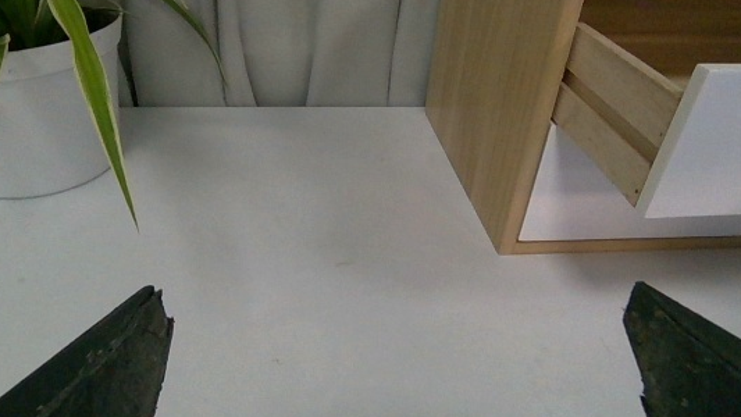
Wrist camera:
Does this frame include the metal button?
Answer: no
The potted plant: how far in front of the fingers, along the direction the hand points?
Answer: 31.8 cm
